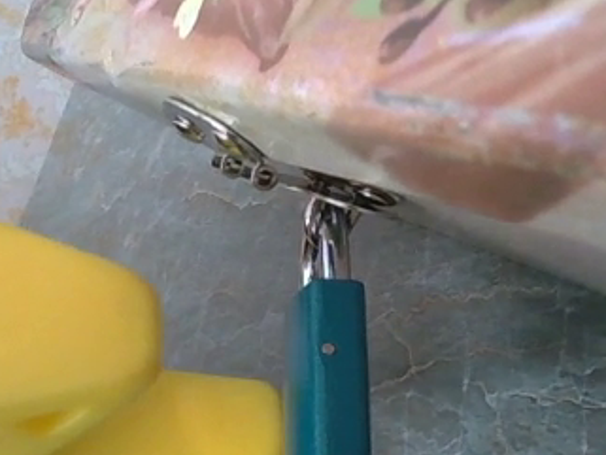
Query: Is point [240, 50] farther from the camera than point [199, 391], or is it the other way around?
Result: Point [199, 391].
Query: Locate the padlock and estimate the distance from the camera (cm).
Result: [329, 380], 9.4 centimeters
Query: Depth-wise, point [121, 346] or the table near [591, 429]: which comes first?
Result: Point [121, 346].
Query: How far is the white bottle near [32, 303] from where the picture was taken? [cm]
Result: No white bottle in this image.
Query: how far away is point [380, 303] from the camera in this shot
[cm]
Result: 18.0 centimeters.
